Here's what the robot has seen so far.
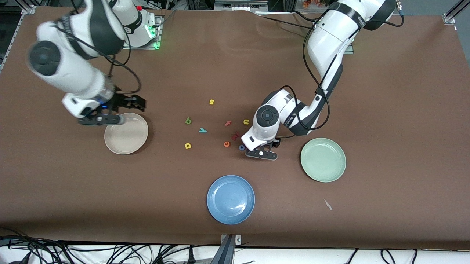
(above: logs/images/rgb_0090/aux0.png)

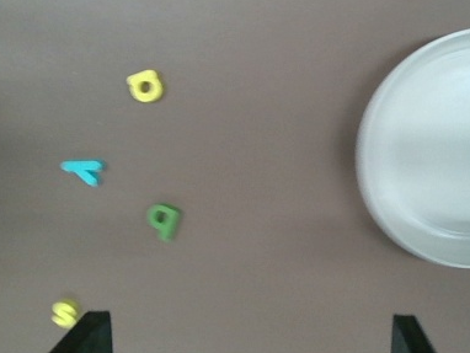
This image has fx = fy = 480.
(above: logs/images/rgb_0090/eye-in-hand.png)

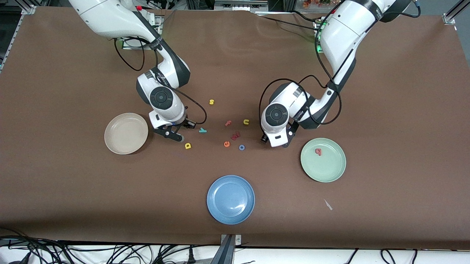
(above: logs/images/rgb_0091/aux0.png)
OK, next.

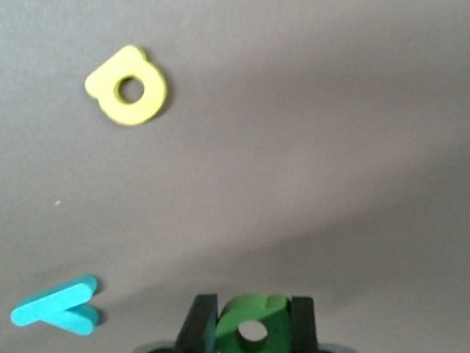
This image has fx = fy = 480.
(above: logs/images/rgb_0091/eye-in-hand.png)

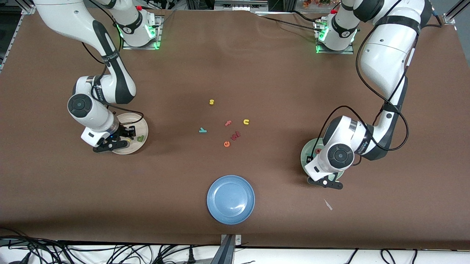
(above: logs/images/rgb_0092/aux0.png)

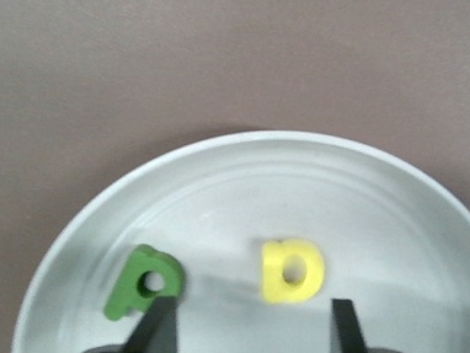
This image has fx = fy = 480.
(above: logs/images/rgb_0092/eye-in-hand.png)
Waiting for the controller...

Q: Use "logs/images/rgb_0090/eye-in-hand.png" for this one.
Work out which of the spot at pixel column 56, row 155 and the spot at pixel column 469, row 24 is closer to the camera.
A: spot at pixel column 469, row 24
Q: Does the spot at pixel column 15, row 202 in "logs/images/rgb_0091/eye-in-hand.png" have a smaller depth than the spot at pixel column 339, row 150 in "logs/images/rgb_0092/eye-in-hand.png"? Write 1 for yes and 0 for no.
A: 0
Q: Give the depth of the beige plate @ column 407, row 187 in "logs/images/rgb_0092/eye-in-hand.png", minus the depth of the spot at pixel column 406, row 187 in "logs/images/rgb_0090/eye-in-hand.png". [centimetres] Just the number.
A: -21.8
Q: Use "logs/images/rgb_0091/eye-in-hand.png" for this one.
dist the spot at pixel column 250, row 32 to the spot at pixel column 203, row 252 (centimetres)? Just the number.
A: 9.2
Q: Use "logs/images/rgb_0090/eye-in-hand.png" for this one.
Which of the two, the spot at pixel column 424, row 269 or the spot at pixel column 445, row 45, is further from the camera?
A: spot at pixel column 424, row 269
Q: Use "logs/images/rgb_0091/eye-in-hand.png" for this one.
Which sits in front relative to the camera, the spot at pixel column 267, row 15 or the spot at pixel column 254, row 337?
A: spot at pixel column 267, row 15
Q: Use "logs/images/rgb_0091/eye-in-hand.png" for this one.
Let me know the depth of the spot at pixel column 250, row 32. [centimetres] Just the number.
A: 17.9
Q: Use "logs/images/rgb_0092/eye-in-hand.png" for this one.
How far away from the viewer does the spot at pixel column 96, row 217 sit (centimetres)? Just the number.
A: 18.0
